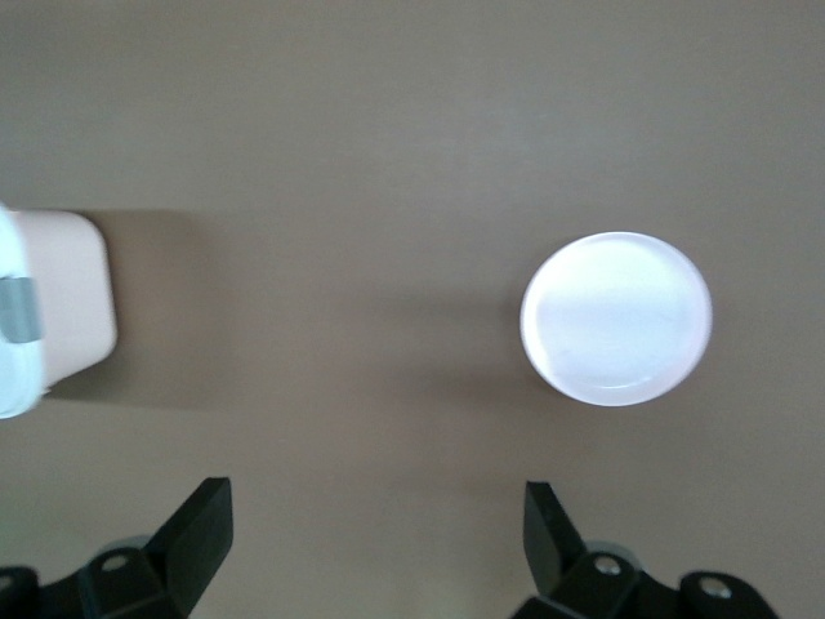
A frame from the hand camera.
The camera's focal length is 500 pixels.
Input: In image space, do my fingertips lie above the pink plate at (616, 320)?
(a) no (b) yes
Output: a
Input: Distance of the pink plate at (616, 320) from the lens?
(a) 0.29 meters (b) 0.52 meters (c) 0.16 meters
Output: b
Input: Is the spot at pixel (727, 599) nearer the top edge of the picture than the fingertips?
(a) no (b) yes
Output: a
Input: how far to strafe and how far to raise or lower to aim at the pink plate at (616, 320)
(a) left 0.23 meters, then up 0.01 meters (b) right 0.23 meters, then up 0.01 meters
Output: b
